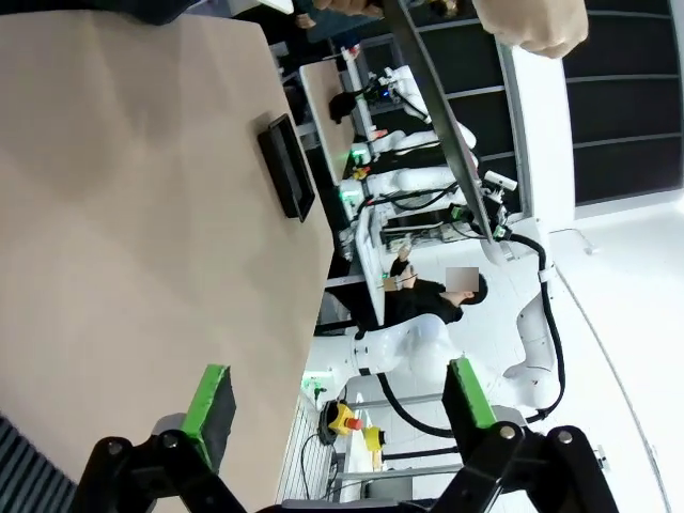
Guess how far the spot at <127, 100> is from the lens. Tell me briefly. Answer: About 31.1 centimeters.
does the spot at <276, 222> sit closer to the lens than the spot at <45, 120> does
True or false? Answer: false
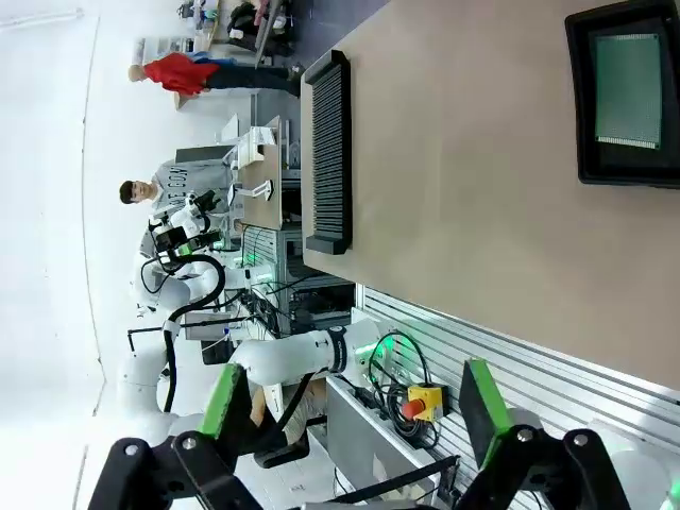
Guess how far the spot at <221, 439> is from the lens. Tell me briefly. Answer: About 10.3 centimeters.
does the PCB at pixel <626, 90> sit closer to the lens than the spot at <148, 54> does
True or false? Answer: true
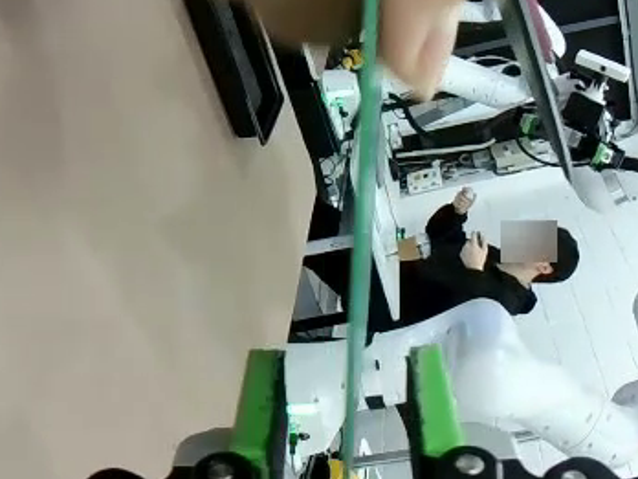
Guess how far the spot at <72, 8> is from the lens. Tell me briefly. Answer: About 40.9 centimeters.
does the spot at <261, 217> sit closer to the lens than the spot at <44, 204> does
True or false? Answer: false
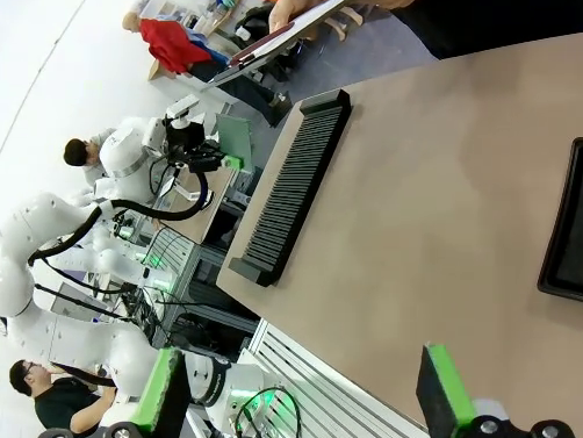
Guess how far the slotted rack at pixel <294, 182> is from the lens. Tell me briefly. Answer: About 97.3 centimeters.
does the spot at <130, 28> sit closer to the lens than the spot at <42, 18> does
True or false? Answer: true
